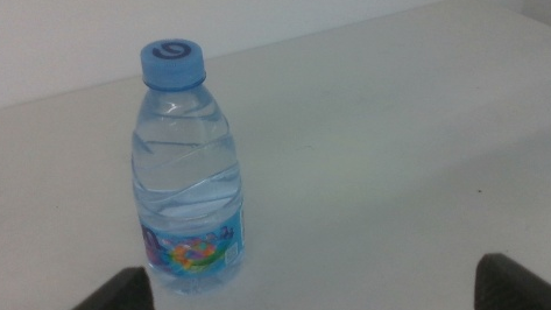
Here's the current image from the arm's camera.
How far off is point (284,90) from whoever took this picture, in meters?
0.597 meters
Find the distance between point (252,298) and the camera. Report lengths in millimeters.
354 millimeters
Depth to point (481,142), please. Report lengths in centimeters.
50.0 centimeters
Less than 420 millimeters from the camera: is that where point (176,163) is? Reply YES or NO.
YES
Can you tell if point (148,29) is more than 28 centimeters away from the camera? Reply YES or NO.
YES
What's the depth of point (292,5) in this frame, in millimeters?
683 millimeters
